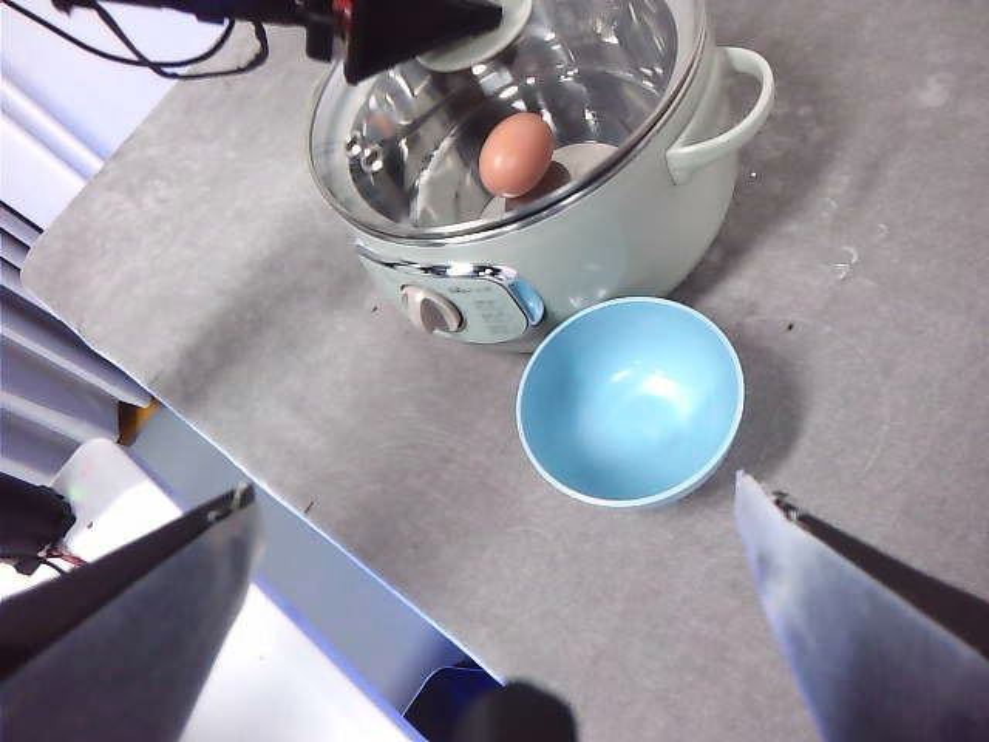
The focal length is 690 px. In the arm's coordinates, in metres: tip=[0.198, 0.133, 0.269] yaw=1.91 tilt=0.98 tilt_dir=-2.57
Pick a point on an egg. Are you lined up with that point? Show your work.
Egg: pixel (516, 153)
Going straight down, the gripper lands at: (675, 697)
Gap right in the picture ≈ -0.049 m
Gap up in the picture ≈ 0.295 m
Picture right, in the arm's axes = (cos(yaw), sin(yaw)) = (cos(1.91), sin(1.91)) = (-0.333, 0.943)
Picture up, in the arm's axes = (-sin(yaw), cos(yaw)) = (-0.943, -0.333)
Move = gap right * picture right + gap up * picture up = -0.049 * (-0.333, 0.943) + 0.295 * (-0.943, -0.333) = (-0.262, -0.144) m
Target = tip + move = (0.198, 0.133) + (-0.262, -0.144) = (-0.064, -0.011) m
Distance to move = sqrt((-0.262)^2 + (-0.144)^2) = 0.299 m
Lined up (within 0.02 m)? 0.299 >= 0.02, so no
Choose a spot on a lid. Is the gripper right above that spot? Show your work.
Lid: pixel (595, 65)
Going straight down, the gripper lands at: (675, 697)
Gap right in the picture ≈ 0.006 m (measured parallel to the ground, though from here the point appears left of the landing spot)
Gap up in the picture ≈ 0.353 m
Picture right, in the arm's axes = (cos(yaw), sin(yaw)) = (cos(1.91), sin(1.91)) = (-0.333, 0.943)
Picture up, in the arm's axes = (-sin(yaw), cos(yaw)) = (-0.943, -0.333)
Move = gap right * picture right + gap up * picture up = 0.006 * (-0.333, 0.943) + 0.353 * (-0.943, -0.333) = (-0.335, -0.112) m
Target = tip + move = (0.198, 0.133) + (-0.335, -0.112) = (-0.137, 0.021) m
Distance to move = sqrt((-0.335)^2 + (-0.112)^2) = 0.353 m
Lined up (within 0.02 m)? 0.353 >= 0.02, so no
